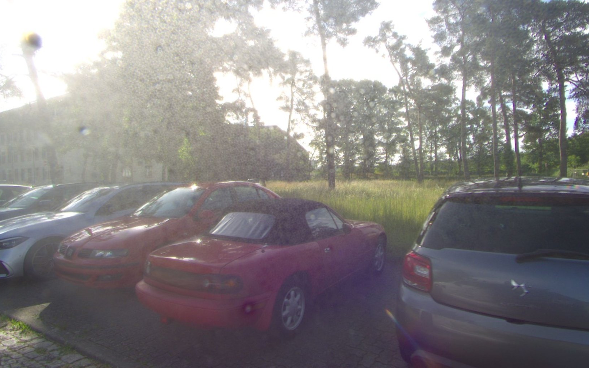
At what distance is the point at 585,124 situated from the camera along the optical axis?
36.9 m

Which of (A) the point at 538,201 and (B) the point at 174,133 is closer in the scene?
(A) the point at 538,201

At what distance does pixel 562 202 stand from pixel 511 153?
156 ft

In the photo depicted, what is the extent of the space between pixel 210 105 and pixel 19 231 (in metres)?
10.7

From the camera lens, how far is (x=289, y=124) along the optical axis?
181 feet

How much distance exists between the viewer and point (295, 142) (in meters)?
58.4

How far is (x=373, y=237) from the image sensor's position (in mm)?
4917

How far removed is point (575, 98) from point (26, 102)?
169 ft

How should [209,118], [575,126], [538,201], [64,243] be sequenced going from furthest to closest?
[575,126] > [209,118] > [64,243] > [538,201]

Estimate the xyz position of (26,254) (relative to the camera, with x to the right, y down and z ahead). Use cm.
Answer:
(-403, 103, 538)

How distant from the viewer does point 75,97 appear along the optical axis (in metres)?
33.5

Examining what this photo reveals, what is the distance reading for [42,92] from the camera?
2596 centimetres

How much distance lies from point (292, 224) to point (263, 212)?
1.30 ft

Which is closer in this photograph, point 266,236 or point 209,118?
point 266,236

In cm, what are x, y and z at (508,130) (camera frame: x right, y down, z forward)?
(2661, -644, 4343)

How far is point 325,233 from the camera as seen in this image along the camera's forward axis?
471 centimetres

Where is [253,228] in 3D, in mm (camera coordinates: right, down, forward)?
(-463, 482, 4000)

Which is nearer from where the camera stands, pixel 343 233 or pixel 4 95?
pixel 343 233

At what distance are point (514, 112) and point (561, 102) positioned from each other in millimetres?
4332

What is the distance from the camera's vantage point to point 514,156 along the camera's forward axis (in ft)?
140

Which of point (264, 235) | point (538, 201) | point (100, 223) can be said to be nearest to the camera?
point (538, 201)

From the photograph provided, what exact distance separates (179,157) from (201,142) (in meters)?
15.3

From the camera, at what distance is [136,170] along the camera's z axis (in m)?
65.1
